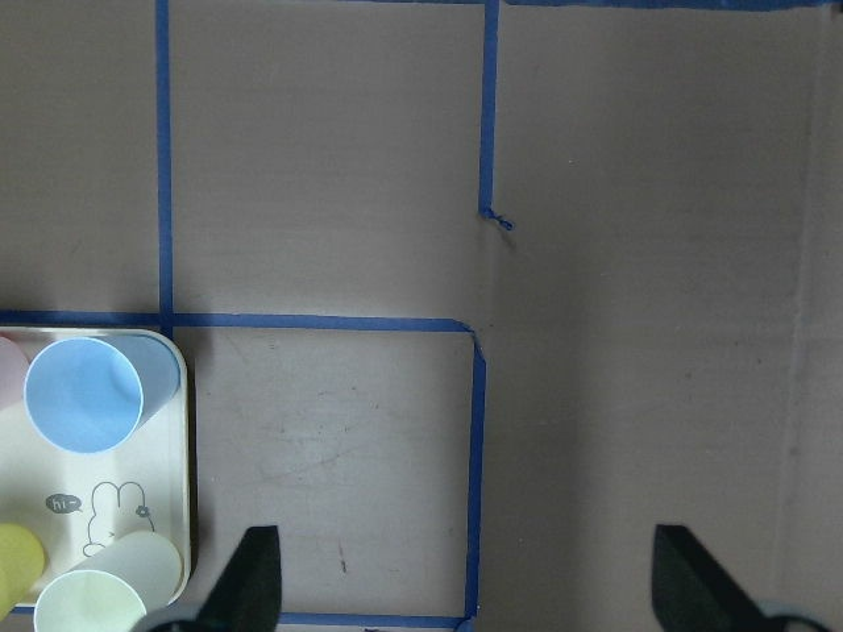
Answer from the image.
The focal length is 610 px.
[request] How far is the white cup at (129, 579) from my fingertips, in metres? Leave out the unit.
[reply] 0.345
